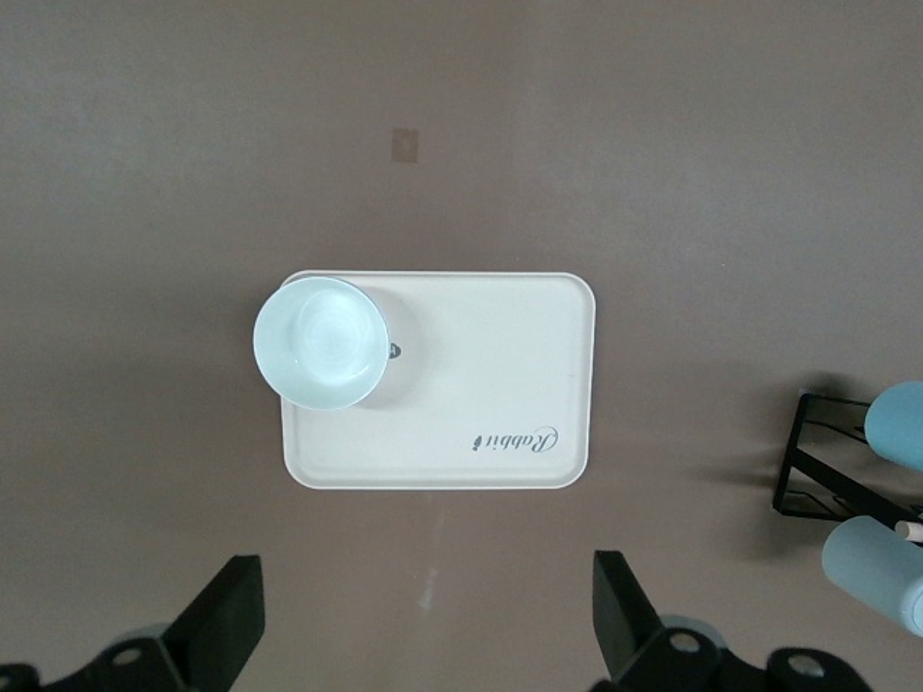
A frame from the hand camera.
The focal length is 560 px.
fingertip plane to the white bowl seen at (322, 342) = 0.371 metres
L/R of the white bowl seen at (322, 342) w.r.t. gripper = Left
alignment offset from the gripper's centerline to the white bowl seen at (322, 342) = Left by 0.127 metres, up by 0.039 metres
